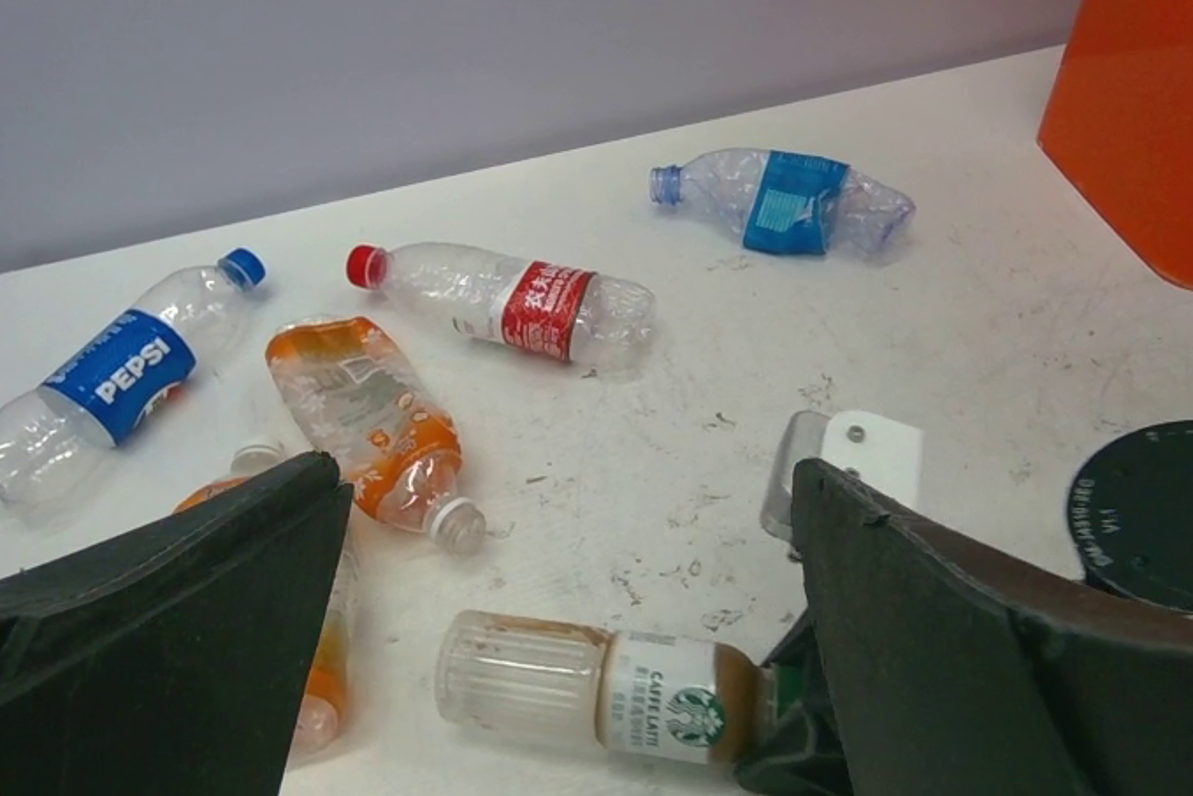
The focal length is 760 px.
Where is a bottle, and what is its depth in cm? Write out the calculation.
Position in the image: (27, 454)
Opposite edges: (88, 344), (145, 416)
Size in pixels = sqrt((145 - 88)^2 + (416 - 344)^2) = 92 px
Physical size ≈ 5.7 cm
Distance = focal length * physical size / size in pixels = 760 * 5.7 / 92 = 47.1 cm
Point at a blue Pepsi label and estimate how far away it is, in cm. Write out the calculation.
Position in the image: (136, 361)
Opposite edges: (85, 409), (167, 327)
Size in pixels = sqrt((167 - 85)^2 + (409 - 327)^2) = 116 px
Physical size ≈ 7.2 cm
Distance = focal length * physical size / size in pixels = 760 * 7.2 / 116 = 47.2 cm
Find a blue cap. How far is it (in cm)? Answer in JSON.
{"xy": [239, 264], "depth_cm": 57.2}
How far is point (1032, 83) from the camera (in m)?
0.744
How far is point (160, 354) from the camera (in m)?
0.506
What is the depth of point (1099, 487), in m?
0.195
